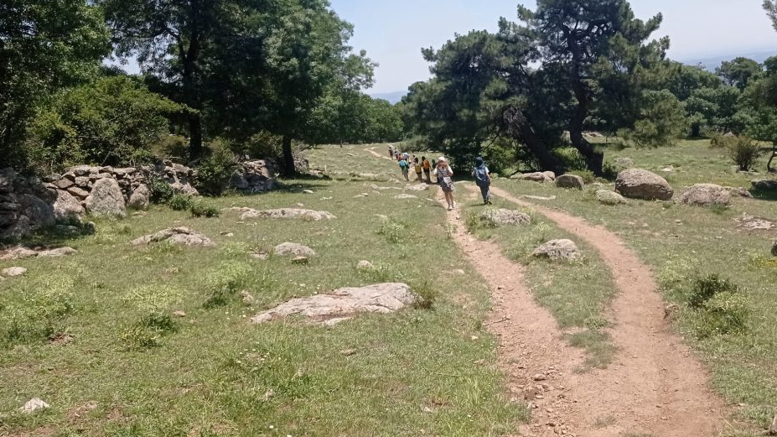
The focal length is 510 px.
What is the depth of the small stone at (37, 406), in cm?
677.7
